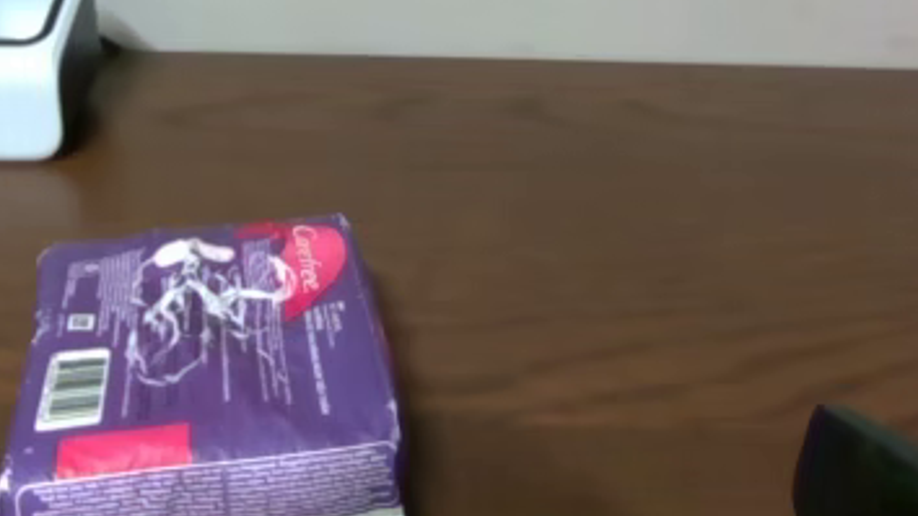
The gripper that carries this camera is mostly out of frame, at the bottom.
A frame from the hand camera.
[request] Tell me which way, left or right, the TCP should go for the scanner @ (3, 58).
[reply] left
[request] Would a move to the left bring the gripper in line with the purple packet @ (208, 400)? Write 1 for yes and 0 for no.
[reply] 1
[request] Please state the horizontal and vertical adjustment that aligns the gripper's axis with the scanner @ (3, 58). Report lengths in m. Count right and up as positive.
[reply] (-0.191, -0.053)
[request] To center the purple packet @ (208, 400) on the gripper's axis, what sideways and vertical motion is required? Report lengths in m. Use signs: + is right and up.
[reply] (-0.044, -0.083)
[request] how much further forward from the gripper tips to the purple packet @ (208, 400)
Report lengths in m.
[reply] 0.118
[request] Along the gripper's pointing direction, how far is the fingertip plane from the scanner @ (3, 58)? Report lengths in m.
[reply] 0.358
